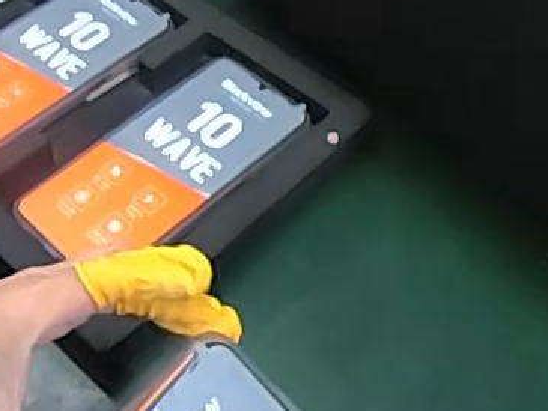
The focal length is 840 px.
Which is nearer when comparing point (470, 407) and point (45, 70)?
point (470, 407)

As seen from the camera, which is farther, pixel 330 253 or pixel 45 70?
pixel 45 70

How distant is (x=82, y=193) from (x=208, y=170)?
0.07m

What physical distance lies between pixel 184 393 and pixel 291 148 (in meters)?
0.22

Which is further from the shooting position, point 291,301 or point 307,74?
point 307,74

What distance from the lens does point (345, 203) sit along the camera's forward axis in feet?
1.58

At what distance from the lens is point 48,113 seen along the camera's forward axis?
0.50 metres

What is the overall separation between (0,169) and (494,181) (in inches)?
10.73

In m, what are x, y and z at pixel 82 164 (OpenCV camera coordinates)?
(-0.111, -0.023, 0.476)

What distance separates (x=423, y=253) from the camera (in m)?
0.47

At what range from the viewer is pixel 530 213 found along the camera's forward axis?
46.2 centimetres

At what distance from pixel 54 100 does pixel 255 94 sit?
0.406 feet

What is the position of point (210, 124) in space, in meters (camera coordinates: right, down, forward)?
(-0.038, -0.049, 0.500)

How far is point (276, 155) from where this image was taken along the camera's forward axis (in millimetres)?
491

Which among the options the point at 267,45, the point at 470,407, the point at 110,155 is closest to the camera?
the point at 470,407

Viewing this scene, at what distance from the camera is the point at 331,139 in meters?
0.49

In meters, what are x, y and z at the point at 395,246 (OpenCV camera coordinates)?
(0.066, 0.022, 0.473)

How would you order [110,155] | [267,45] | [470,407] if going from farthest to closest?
[267,45] > [110,155] > [470,407]

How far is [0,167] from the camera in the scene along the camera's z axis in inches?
18.36

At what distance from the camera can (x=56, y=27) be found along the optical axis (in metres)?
0.54

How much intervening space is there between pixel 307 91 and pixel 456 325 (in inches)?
6.45

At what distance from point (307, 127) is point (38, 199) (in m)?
0.17

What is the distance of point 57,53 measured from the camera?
52.5 centimetres
